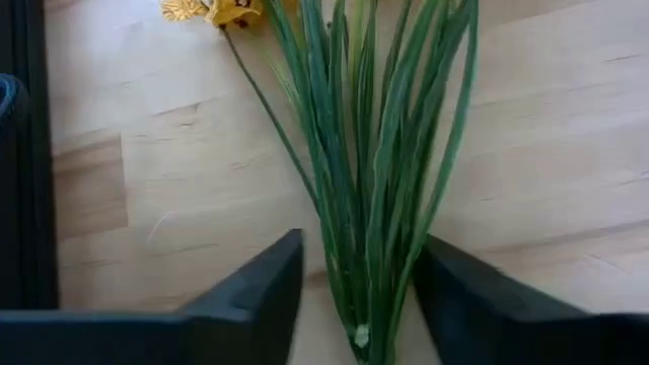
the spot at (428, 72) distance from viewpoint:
4.4 inches
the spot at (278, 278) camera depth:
2.9 inches
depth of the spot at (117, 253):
5.1 inches
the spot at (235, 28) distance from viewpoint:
5.2 inches
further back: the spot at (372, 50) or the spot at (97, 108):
the spot at (97, 108)
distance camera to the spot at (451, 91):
4.5 inches
